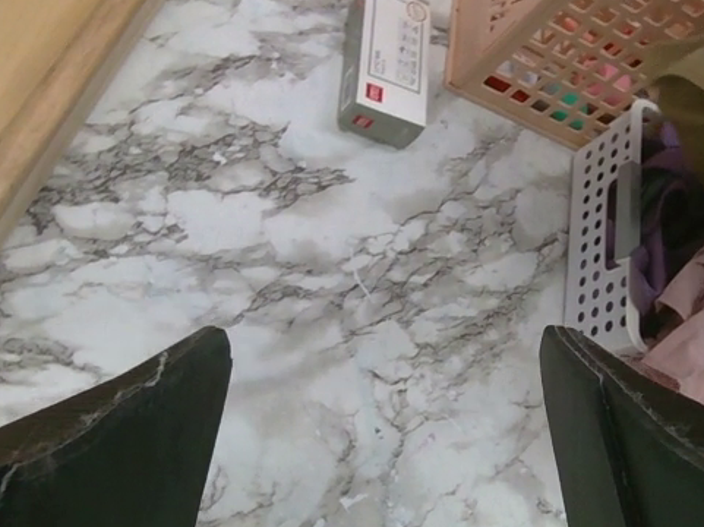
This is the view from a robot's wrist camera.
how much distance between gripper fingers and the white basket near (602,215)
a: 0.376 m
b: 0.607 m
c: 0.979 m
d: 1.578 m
a
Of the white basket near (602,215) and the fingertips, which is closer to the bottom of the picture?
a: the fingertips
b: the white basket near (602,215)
a
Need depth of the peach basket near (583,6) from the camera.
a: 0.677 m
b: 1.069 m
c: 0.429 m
c
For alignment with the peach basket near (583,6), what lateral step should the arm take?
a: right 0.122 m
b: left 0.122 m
a
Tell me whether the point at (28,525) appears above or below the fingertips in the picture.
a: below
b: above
a
